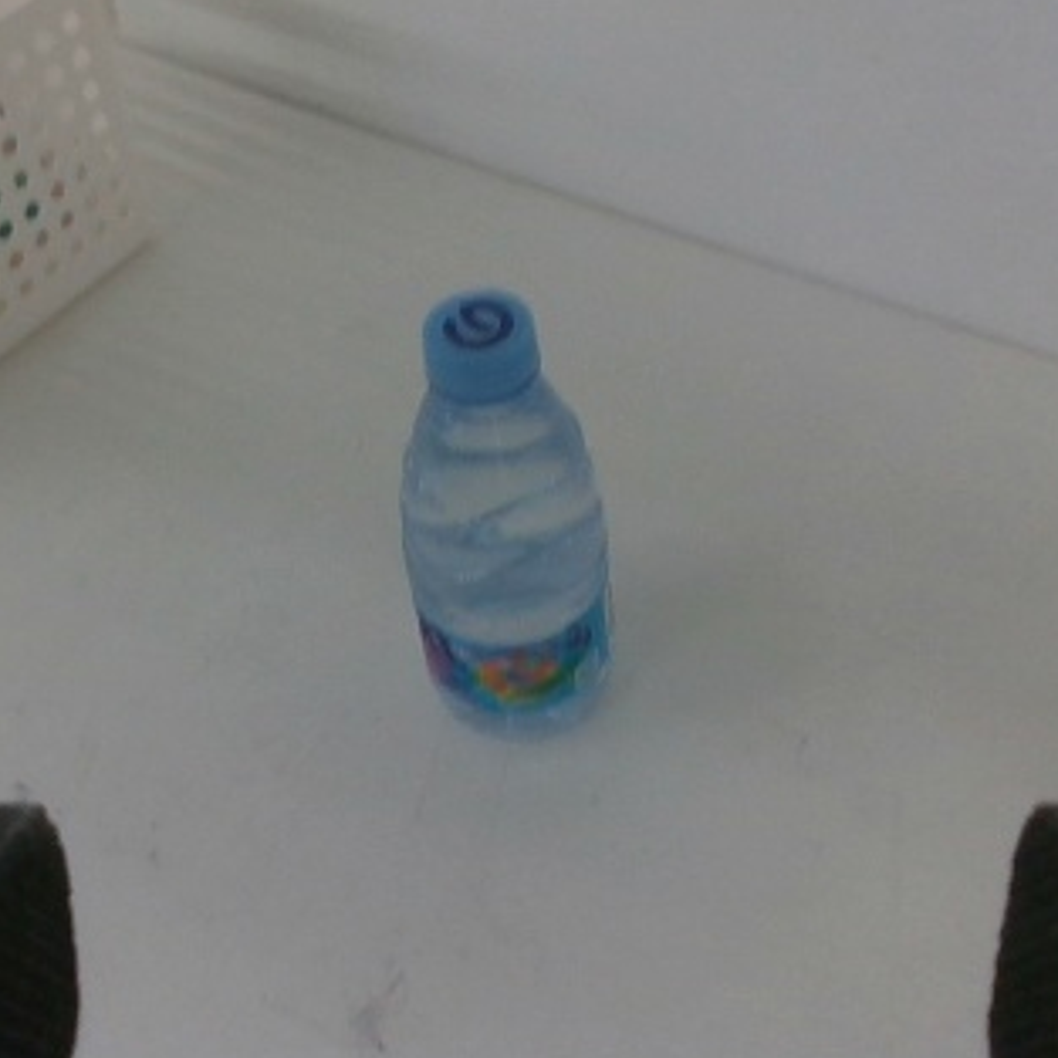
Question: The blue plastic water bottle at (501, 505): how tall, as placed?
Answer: 179 millimetres

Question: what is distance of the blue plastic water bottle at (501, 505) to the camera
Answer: 436 millimetres

